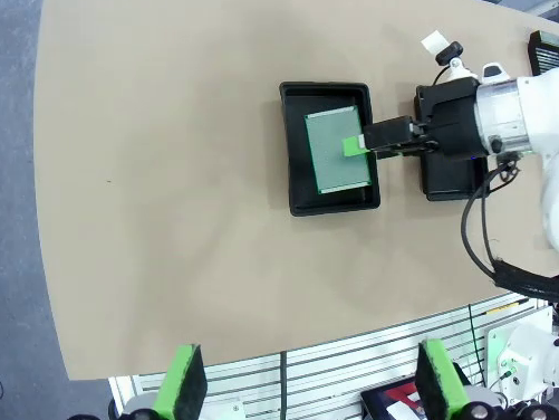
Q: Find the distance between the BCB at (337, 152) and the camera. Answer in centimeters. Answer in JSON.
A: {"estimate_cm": 52.8}
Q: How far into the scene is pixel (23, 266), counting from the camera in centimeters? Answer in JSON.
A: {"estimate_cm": 123.8}
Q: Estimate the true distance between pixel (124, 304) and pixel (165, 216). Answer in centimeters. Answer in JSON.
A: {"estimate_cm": 13.7}
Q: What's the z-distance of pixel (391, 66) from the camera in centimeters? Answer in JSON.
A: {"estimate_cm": 62.2}
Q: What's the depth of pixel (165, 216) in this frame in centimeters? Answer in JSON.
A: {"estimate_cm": 53.8}
